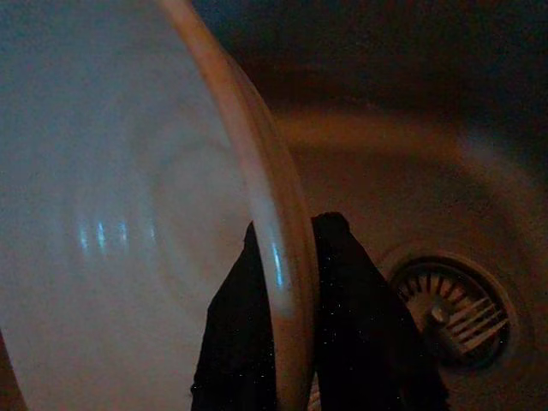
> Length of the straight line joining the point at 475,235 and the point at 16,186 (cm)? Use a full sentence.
The point at 475,235 and the point at 16,186 sit about 29.2 centimeters from each other.
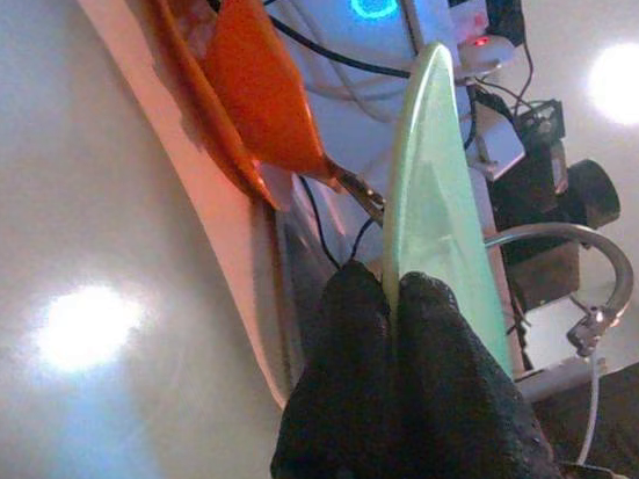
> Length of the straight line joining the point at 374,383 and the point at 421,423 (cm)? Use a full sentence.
The point at 374,383 and the point at 421,423 sit about 0.8 centimeters from each other.
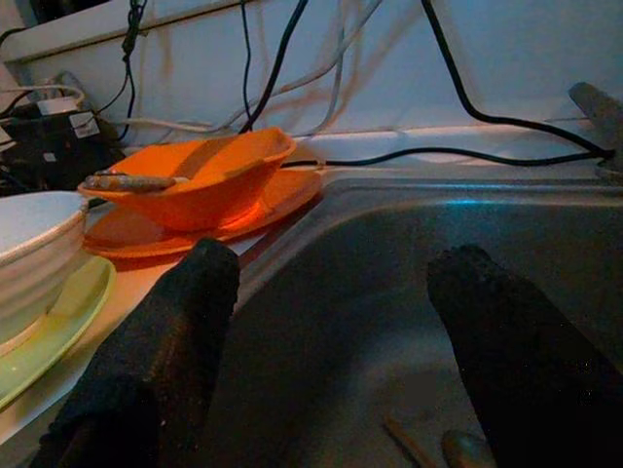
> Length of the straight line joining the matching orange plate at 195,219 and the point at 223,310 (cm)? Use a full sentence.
The matching orange plate at 195,219 and the point at 223,310 sit about 24.7 centimeters from each other.
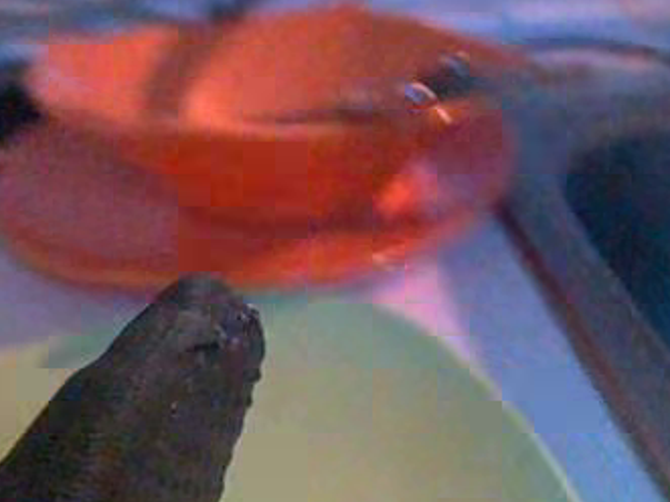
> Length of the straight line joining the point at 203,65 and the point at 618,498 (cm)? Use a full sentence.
The point at 203,65 and the point at 618,498 sit about 27.4 centimeters from each other.
